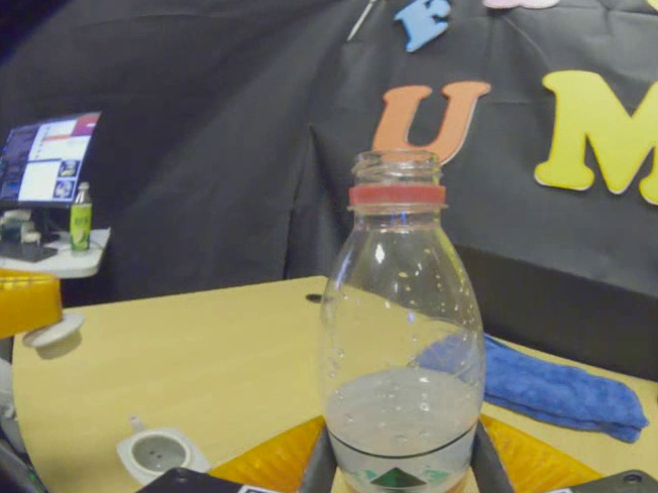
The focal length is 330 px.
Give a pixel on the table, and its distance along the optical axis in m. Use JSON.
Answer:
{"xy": [214, 369], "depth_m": 0.362}

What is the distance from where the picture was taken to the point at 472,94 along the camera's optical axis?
70.5cm

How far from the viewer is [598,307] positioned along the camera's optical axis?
1.430 feet

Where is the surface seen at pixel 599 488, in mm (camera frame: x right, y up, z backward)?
(65, -67, -39)

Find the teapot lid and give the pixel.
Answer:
(50, 333)

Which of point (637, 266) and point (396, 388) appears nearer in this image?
point (396, 388)

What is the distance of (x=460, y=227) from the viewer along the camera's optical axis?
2.257 feet

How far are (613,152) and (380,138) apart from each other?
636mm

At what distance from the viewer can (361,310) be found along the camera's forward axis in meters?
0.095

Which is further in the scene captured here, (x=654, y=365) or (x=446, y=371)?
(x=654, y=365)

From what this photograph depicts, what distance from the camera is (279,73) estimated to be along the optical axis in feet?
3.186

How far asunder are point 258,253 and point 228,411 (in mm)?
790

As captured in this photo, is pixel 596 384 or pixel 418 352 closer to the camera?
pixel 418 352

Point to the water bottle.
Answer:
(400, 349)

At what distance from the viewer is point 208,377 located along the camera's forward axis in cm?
34.0

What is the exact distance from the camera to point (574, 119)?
19.33 inches

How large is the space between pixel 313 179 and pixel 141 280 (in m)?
0.743

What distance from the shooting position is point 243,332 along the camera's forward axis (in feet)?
1.585

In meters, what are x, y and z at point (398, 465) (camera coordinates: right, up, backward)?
(0.019, -0.081, -0.085)

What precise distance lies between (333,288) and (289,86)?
1085 millimetres
